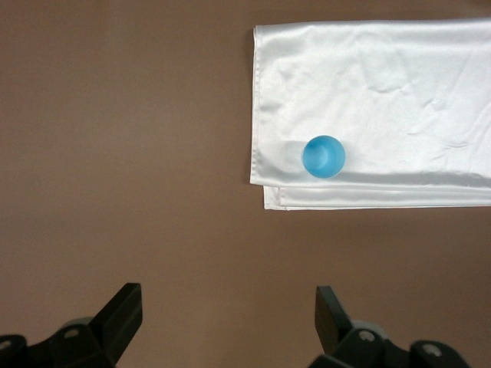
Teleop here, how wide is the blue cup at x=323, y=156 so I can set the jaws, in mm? Best guess: 72 millimetres.
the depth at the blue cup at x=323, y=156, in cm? 52 centimetres.
